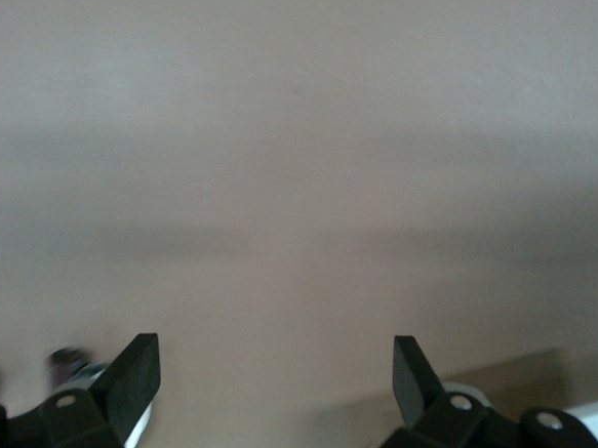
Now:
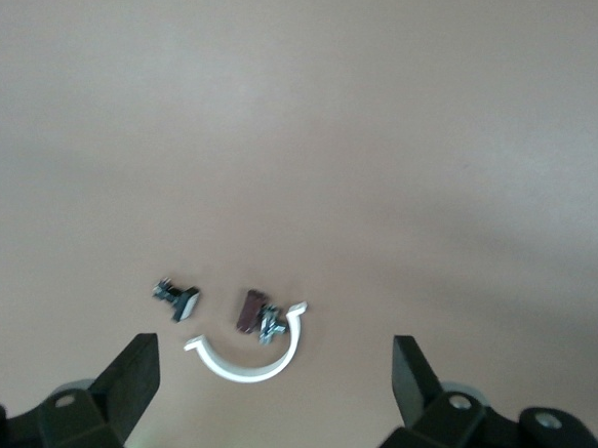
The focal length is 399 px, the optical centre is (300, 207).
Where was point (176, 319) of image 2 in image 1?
out of view
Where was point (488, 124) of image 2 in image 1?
[310, 14]
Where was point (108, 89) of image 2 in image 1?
out of view
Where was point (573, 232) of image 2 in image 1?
[487, 147]
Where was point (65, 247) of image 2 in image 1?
out of view
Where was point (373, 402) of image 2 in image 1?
out of view
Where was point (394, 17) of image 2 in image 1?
out of view
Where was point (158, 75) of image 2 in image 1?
out of view
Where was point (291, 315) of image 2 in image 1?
hidden
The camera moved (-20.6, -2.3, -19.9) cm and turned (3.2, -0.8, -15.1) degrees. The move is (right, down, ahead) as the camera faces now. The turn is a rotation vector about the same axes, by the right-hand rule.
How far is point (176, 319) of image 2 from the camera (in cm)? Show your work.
In image 1: out of view, so can't triangulate
Estimated depth ≈ 60.1 cm
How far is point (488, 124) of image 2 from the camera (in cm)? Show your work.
In image 1: (310, 14)
Lens distortion: small
With the camera's turn undone = (310, 14) rotated by (-3.2, 0.8, 15.1) degrees = (361, 50)
Shift in x = 361 − 488 = -127 px
Pixels from centre = 361 − 300 = 61 px
Depth = (focal length × move right − pixels from centre × move ahead) / shift = (399 × (-20.6) − 61 × (-19.9)) / (-127) = (-8219.4 − (-1213.9)) / (-127) = -7005.5 / (-127) = 55.2 cm
